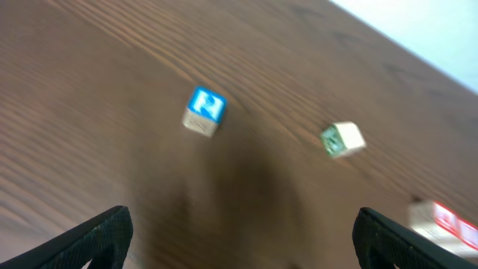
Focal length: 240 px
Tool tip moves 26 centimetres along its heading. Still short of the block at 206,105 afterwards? Nope
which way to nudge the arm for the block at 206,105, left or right Left!
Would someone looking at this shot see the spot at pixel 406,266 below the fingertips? Yep
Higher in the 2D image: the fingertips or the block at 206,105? The block at 206,105
